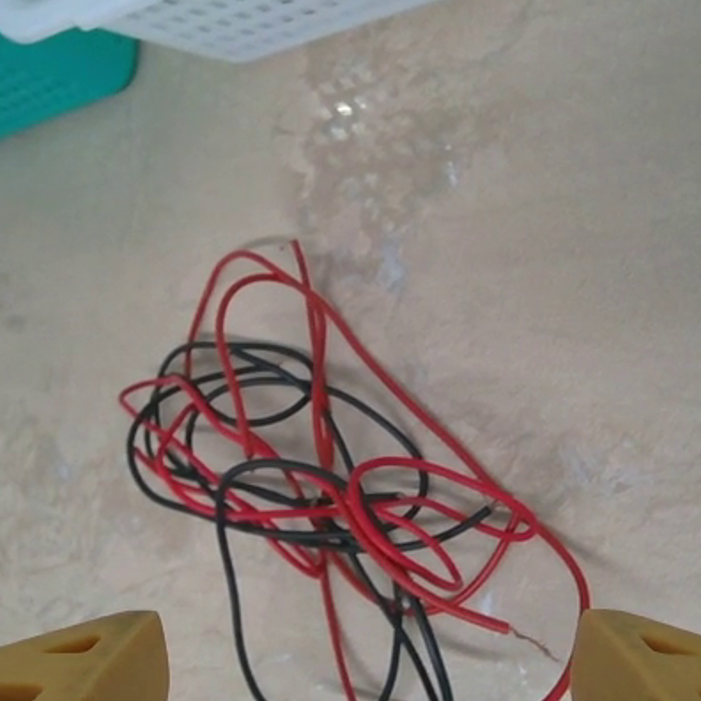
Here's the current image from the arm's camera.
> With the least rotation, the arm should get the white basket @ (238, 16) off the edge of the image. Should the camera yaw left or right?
right
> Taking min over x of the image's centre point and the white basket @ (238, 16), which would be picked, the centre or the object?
the object
